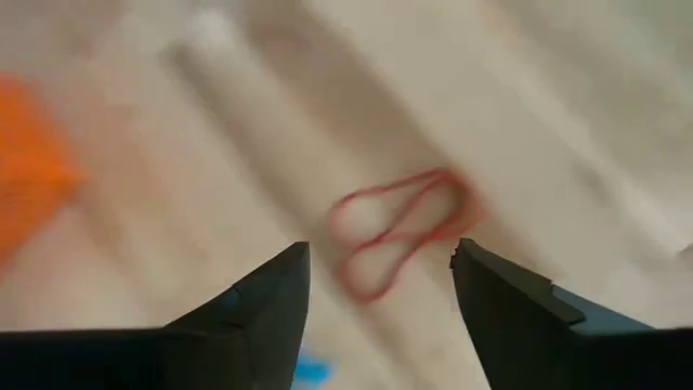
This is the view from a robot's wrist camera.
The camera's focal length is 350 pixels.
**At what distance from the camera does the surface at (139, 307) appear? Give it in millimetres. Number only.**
210

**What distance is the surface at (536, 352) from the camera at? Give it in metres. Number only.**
0.066

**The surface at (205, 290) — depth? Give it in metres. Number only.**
0.200

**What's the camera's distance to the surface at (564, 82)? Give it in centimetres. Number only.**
16.1

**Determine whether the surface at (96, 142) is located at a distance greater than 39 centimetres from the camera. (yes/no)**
no

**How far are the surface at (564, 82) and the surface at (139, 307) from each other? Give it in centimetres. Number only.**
26.0

